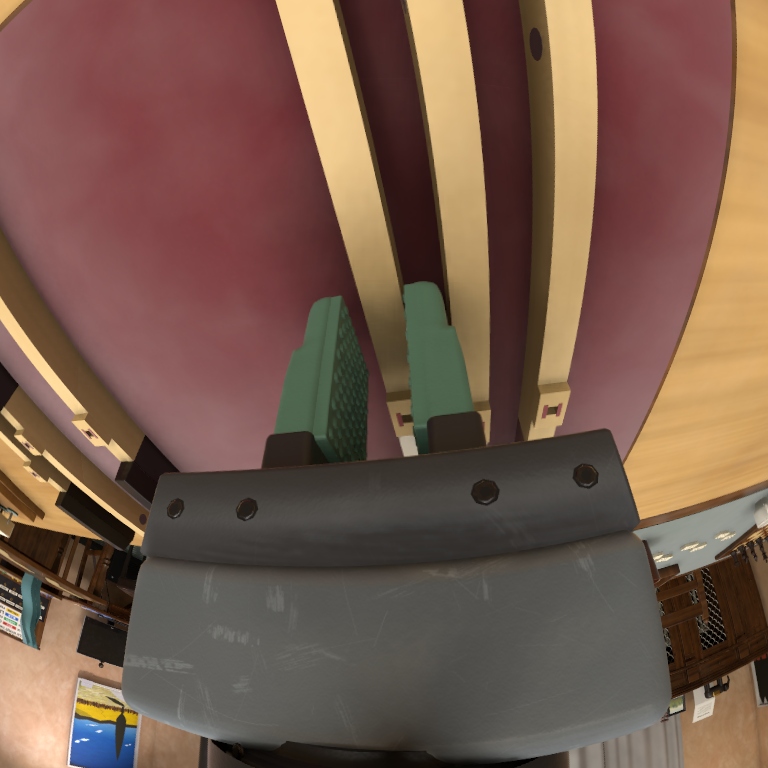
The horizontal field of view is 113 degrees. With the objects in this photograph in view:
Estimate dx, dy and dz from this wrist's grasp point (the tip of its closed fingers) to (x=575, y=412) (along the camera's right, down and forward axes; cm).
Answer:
(10.1, 3.2, 5.8)

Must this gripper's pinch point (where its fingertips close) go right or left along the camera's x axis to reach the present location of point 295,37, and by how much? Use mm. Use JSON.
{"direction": "left", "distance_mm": 21}

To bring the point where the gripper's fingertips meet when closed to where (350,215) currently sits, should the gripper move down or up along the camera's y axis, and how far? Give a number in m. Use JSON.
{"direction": "up", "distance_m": 0.029}

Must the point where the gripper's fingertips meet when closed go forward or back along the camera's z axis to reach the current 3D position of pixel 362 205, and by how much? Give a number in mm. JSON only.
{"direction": "back", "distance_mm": 33}

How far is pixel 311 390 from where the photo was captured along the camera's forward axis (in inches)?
3.63

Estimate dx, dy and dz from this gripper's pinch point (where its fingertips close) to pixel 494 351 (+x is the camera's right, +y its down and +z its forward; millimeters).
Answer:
(47, 3, 29)

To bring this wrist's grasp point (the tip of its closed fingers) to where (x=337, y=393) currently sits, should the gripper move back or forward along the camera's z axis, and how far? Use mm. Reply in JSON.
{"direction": "back", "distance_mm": 34}

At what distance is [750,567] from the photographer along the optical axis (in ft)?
7.491

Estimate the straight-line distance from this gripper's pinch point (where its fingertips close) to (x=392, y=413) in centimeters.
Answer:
3.5

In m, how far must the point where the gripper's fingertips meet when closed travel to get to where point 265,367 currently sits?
0.065

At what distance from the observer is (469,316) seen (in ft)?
0.403

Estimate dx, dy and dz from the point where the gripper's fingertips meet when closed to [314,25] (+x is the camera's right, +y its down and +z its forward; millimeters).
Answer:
(-16, -65, -69)

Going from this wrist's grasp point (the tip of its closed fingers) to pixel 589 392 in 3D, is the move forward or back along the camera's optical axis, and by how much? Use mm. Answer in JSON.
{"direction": "forward", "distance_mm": 47}

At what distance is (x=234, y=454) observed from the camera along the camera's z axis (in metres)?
0.219

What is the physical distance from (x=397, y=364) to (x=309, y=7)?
0.377 ft

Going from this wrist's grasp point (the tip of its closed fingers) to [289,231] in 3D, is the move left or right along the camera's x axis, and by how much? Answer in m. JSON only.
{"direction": "left", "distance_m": 0.032}

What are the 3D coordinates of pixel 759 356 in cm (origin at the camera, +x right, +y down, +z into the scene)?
(23.8, -1.7, 16.5)

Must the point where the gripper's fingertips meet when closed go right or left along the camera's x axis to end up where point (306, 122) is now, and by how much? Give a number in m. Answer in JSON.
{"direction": "left", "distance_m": 0.023}
